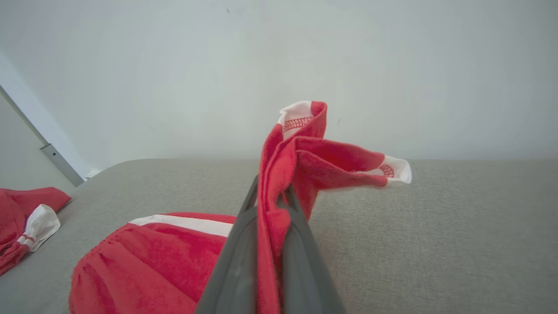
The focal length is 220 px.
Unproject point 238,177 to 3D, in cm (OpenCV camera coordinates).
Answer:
(-5.8, 3.2, 31.0)

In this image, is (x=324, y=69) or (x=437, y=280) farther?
(x=324, y=69)

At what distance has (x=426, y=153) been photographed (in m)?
0.378

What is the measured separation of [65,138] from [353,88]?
108.4cm

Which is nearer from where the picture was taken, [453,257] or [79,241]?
[453,257]

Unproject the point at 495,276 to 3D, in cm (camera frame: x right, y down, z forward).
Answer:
(15.8, 8.9, 14.9)

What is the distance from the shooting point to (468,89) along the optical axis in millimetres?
300

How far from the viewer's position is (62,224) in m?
0.291

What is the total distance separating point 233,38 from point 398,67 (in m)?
0.291

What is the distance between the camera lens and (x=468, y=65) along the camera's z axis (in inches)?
11.18

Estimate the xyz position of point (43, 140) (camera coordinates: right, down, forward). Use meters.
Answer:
(-0.888, -0.058, 0.771)

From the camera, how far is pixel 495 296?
140 millimetres

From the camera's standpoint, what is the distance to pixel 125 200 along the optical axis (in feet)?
1.004

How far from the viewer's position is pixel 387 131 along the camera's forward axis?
0.385 meters

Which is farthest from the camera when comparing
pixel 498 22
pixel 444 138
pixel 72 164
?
pixel 72 164

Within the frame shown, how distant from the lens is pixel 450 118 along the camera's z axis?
33.2 cm

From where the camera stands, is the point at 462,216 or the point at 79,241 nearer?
the point at 462,216

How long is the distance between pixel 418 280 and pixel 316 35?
34.3 cm

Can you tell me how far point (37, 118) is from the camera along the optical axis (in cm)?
74.9

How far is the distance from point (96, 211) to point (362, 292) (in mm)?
351

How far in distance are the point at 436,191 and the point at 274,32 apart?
1.094ft

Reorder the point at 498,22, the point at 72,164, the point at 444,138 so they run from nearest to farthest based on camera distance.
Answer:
the point at 498,22 < the point at 444,138 < the point at 72,164

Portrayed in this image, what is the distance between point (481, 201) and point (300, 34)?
0.327m
